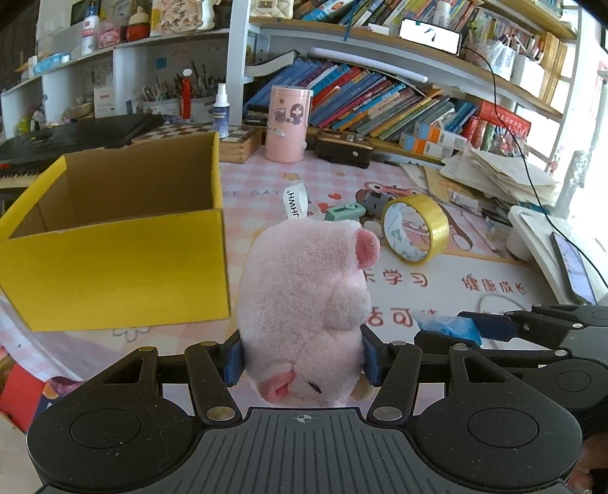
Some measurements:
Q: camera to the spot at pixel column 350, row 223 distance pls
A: Roughly 12.7 centimeters from the viewpoint.
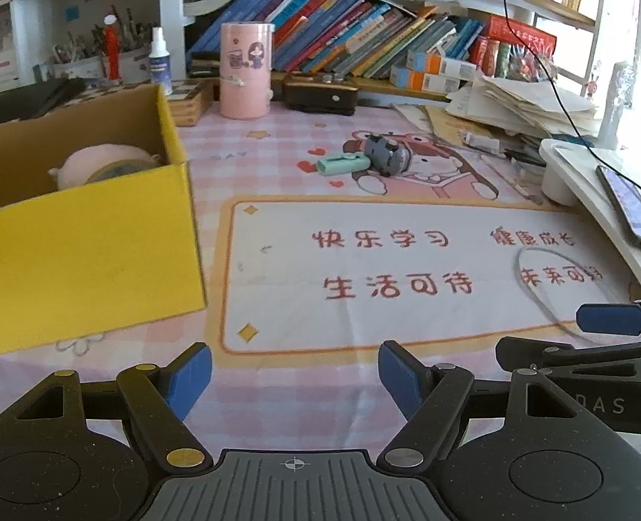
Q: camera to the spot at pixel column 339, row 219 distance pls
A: Roughly 36.9 centimeters from the viewpoint.
